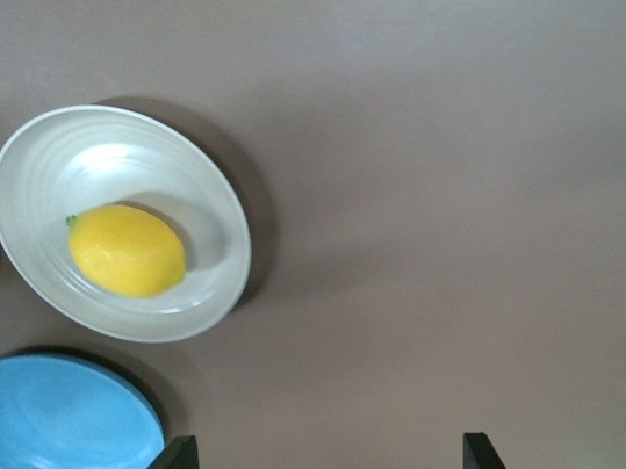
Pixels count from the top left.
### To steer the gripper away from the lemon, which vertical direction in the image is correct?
Down

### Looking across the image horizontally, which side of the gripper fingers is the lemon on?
Left

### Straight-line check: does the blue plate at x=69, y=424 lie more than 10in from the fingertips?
Yes

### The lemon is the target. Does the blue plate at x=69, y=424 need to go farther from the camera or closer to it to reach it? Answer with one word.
Closer

